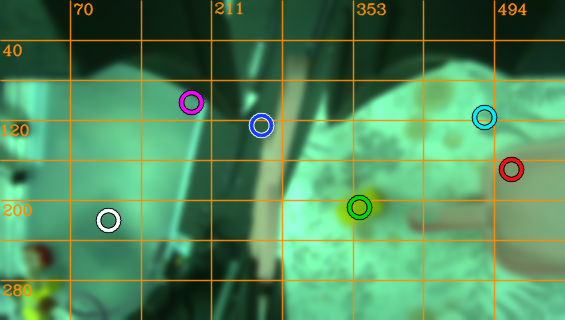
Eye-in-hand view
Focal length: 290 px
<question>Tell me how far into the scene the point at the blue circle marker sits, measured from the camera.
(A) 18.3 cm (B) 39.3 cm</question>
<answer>B</answer>
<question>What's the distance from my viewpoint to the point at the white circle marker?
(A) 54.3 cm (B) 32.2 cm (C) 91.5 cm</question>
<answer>A</answer>
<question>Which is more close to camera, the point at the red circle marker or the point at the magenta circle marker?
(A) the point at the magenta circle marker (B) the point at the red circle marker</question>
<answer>B</answer>
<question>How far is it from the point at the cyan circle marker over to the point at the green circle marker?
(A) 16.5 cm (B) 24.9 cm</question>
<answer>A</answer>
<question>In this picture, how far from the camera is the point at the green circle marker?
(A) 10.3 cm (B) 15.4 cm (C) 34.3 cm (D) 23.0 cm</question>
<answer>C</answer>
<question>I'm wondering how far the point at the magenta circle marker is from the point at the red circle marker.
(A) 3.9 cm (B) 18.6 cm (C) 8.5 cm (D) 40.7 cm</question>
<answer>D</answer>
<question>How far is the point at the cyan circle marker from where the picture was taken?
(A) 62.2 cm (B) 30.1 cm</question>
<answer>B</answer>
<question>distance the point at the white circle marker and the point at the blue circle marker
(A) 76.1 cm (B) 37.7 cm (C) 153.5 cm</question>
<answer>B</answer>
